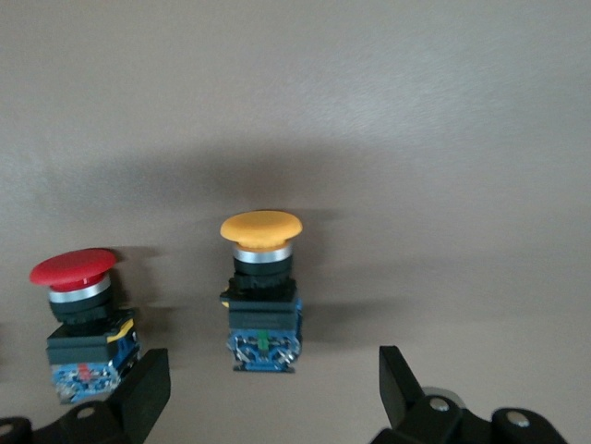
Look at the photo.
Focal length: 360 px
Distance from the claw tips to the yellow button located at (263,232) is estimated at 0.056 m.
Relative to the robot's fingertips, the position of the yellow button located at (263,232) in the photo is higher.
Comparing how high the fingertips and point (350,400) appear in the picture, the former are higher.
